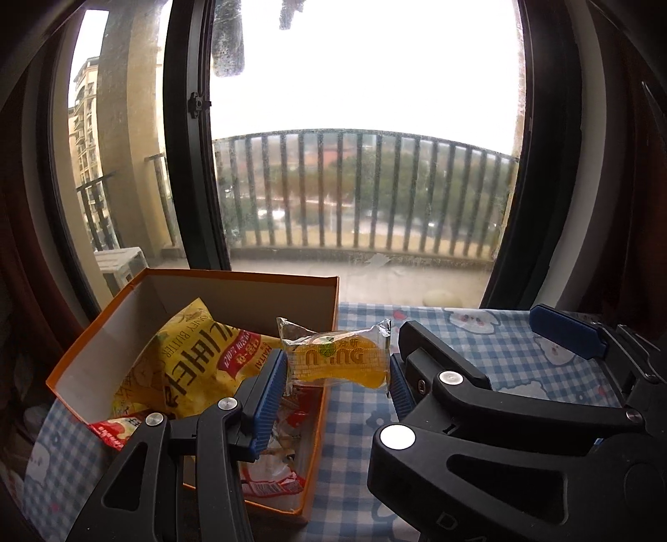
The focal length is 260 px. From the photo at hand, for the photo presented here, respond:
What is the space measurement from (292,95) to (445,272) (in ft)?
1.78

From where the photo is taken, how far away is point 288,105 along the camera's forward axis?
41.3 cm

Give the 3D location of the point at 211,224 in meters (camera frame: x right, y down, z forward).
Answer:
(-0.295, -0.158, 0.540)

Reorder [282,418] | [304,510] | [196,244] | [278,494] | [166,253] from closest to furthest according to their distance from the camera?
[304,510], [278,494], [282,418], [196,244], [166,253]

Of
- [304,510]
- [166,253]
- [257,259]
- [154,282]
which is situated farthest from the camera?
[166,253]

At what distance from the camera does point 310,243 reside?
602 mm

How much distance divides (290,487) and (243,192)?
0.56 m

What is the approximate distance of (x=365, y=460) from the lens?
216 millimetres

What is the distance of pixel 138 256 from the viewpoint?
118.1 centimetres

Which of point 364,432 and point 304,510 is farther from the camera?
point 364,432

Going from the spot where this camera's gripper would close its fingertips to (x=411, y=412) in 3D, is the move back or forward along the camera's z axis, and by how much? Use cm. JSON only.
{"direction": "back", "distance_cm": 6.8}

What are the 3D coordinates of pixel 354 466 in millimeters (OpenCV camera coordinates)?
(18, 174, 212)

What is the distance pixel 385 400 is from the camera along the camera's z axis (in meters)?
0.28

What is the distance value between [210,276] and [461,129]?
0.54m

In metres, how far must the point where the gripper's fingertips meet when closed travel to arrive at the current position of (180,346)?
0.12

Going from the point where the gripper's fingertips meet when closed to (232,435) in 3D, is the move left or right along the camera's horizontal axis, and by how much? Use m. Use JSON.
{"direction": "left", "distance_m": 0.031}

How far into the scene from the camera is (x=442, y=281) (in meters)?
0.62

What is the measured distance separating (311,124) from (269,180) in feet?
0.51

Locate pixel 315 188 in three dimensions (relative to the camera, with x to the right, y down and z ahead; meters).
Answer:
(-0.045, -0.220, 0.521)

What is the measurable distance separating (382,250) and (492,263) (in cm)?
30.0

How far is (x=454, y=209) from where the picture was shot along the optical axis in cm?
51.6

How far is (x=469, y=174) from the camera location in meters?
0.47

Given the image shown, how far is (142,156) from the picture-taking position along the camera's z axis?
1520 millimetres

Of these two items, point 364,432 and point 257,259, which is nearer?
point 364,432

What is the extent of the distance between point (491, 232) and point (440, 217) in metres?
0.14

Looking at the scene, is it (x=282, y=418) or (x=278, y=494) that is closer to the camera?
(x=278, y=494)

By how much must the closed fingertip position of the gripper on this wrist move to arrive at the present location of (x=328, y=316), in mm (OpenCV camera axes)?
(-10, -5, 169)
